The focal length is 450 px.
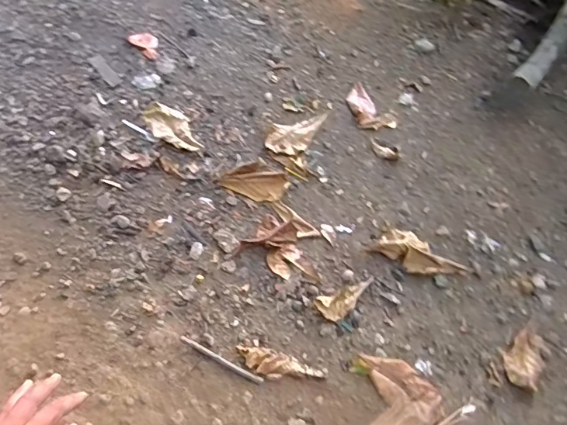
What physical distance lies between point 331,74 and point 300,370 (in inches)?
46.40

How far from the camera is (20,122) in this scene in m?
1.527

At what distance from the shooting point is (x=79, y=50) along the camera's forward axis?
66.63 inches

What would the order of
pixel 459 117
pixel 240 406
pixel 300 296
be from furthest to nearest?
1. pixel 459 117
2. pixel 300 296
3. pixel 240 406

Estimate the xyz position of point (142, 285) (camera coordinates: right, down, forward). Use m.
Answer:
(-0.398, 0.207, 1.279)

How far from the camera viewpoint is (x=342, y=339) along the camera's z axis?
122.9 cm

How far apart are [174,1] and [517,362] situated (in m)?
1.898

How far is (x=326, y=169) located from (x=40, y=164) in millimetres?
930

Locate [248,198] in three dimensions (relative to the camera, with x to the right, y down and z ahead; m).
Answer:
(-0.111, -0.046, 1.450)

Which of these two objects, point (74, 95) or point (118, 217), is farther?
point (74, 95)

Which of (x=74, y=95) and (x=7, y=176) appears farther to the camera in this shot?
(x=74, y=95)

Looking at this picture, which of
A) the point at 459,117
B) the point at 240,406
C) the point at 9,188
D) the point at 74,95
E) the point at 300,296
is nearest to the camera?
the point at 240,406

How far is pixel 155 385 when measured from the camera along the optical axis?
3.746ft

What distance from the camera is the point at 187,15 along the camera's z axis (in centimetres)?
192.1

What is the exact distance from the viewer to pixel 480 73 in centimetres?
186.4

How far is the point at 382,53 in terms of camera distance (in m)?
1.924

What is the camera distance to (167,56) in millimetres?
1727

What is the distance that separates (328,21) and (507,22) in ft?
2.628

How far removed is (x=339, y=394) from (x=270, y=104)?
103.3 cm

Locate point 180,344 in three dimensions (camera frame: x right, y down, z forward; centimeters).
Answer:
(-27.2, 35.0, 119.6)

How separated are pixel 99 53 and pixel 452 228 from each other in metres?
1.406

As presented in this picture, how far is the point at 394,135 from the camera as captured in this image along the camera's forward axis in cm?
164.7

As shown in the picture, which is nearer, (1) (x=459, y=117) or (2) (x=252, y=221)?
(2) (x=252, y=221)
